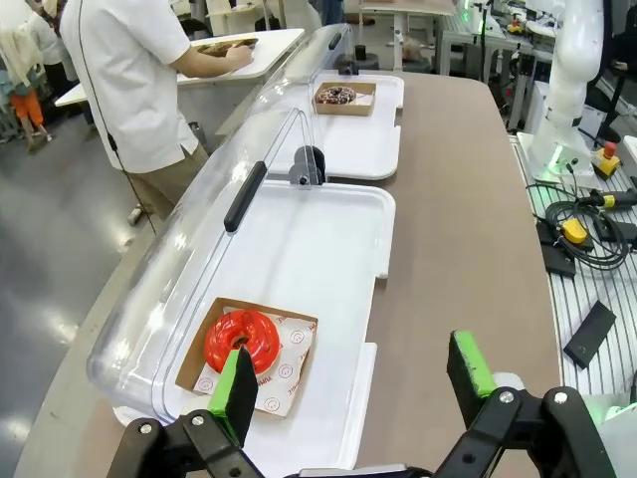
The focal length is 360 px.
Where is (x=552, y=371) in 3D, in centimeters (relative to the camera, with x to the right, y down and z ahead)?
(32.6, 16.9, 39.0)

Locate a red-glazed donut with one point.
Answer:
[242, 341]

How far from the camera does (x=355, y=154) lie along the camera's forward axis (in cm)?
70.3

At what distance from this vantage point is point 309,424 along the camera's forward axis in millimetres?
358

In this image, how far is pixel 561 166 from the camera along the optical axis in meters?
0.793

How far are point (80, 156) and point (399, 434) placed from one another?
2.975 metres

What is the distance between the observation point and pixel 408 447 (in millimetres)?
346

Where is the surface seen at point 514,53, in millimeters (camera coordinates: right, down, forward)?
(1440, -1372, 2021)

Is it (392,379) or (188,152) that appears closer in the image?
(392,379)

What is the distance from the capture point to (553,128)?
0.761 m

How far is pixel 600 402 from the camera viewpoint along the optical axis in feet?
1.369

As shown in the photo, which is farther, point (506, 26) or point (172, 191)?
point (506, 26)

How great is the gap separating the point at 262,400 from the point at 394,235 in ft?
1.078

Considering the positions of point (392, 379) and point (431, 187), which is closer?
point (392, 379)

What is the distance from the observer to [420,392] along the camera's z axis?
391 millimetres

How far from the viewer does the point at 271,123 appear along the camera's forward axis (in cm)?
48.8

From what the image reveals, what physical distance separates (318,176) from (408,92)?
53.8cm

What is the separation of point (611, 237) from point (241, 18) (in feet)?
13.881
